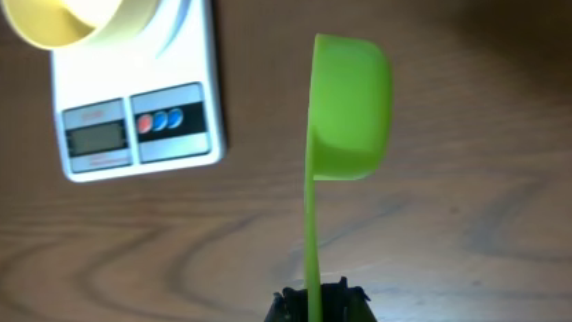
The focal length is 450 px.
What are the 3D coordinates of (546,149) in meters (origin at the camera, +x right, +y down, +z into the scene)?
(0.164, -0.007, 0.273)

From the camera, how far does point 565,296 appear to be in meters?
0.264

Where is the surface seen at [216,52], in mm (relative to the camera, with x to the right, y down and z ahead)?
(-55, -87, 363)

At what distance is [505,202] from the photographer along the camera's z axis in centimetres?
28.0

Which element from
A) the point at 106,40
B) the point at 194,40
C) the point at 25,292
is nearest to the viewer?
the point at 106,40

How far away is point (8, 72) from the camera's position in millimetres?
448

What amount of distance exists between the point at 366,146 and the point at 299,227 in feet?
0.684

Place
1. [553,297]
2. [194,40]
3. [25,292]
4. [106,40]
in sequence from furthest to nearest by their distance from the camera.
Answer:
[25,292] → [194,40] → [106,40] → [553,297]

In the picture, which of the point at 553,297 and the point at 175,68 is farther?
the point at 175,68

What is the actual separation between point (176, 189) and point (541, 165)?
0.269 meters

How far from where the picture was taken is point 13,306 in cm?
43.0

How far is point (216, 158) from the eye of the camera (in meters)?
0.343

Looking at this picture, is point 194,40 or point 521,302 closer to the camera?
point 521,302

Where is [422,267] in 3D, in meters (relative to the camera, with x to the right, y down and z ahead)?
(0.093, 0.072, 0.296)

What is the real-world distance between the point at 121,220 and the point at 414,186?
24.8 centimetres

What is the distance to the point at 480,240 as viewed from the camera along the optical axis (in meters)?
0.284

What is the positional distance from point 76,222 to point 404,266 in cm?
29.0

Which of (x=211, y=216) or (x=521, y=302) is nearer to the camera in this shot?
(x=521, y=302)

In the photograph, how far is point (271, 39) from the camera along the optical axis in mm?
346

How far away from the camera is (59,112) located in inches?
15.42

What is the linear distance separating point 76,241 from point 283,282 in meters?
0.202

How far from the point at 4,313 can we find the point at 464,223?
0.427m

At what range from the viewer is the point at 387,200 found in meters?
0.307
